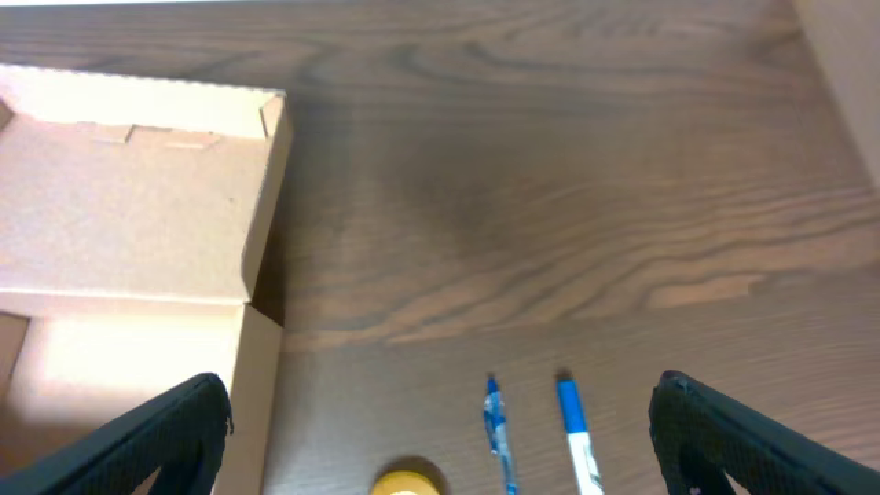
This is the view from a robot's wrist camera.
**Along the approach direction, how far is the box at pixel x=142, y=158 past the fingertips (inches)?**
8.9

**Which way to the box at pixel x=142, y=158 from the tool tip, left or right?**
left

